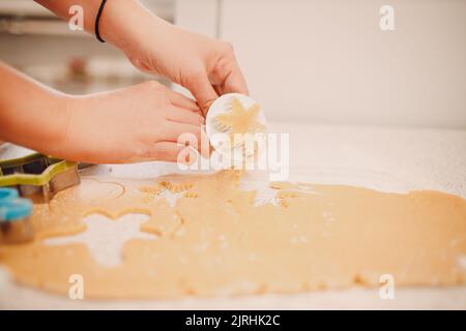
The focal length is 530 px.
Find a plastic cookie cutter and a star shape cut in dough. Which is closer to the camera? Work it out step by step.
Plastic cookie cutter: at (236, 127), depth ≈ 47.5 cm
Star shape cut in dough: at (107, 237), depth ≈ 37.2 cm
Compare the depths: 37.2 < 47.5
Closer to the camera: star shape cut in dough
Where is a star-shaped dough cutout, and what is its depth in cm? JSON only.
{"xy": [240, 120], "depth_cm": 47.4}
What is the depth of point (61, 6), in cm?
50.7
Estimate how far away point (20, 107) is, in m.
0.40
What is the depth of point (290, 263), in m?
0.35
